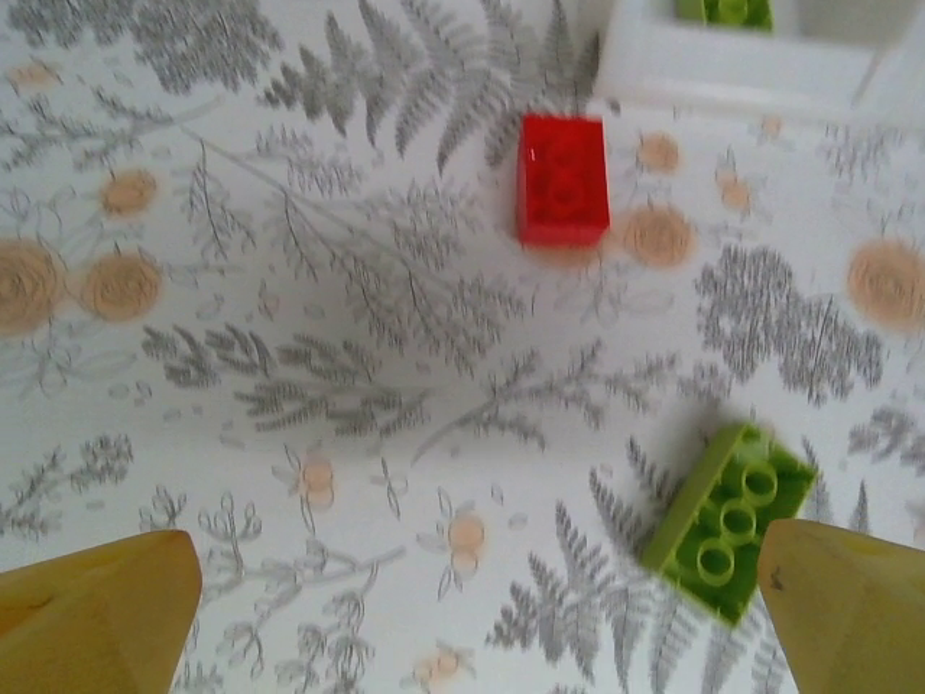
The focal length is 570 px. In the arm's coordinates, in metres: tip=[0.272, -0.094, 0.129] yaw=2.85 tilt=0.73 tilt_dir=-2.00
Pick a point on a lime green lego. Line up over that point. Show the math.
Lime green lego: at (749, 483)
Going straight down, the gripper lands at: (438, 527)
Error right in the image ≈ 0.113 m
Error up in the image ≈ 0.014 m
Image right, in the arm's axes = (cos(yaw), sin(yaw)) = (cos(2.85), sin(2.85)) = (-0.958, 0.287)
Image up, in the arm's axes = (-sin(yaw), cos(yaw)) = (-0.287, -0.958)
Move = error right × image right + error up × image up = 0.113 × (-0.958, 0.287) + 0.014 × (-0.287, -0.958) = (-0.112, 0.019) m
Goal = tip + move = (0.272, -0.094) + (-0.112, 0.019) = (0.160, -0.075) m
Length of the move = √((-0.112)² + 0.019²) = 0.114 m
Already lined up (within 0.02 m)? 0.114 ≥ 0.02, so no
